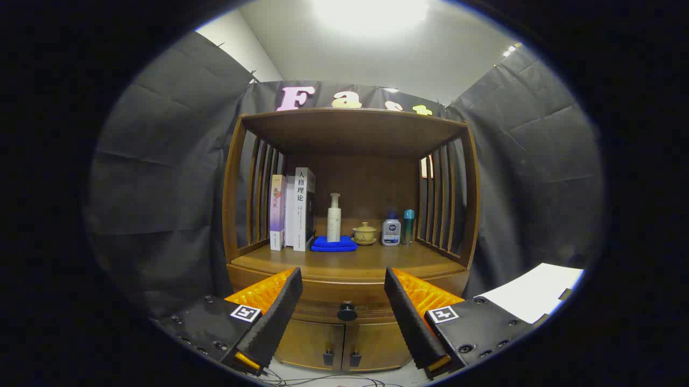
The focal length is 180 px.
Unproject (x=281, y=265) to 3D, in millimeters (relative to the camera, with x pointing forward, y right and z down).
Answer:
(344, -147, 165)

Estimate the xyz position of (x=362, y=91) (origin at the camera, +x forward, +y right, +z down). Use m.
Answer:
(1.109, 0.111, -0.964)

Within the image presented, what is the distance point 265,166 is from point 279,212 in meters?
0.18

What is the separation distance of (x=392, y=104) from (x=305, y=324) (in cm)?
148.3

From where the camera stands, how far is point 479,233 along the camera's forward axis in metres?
0.85

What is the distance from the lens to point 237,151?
33.2 centimetres

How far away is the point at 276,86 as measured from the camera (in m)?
1.05

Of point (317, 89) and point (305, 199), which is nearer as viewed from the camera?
point (305, 199)

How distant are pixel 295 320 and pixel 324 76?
6.228ft

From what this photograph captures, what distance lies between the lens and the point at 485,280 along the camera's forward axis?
720 mm

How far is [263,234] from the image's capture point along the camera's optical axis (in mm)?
489

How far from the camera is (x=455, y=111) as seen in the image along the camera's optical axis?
1.15 metres

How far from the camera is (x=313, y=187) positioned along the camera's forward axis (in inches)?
22.98

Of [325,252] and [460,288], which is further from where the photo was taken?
[325,252]

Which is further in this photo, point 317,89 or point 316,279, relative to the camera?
point 317,89

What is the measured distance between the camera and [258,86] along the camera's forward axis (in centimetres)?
103.7

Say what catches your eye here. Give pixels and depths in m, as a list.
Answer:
- countertop (350, 264): 0.390 m
- small white-and-blue bottle (391, 231): 0.565 m
- shut wooden drawer (345, 301): 0.295 m

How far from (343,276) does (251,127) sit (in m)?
0.45
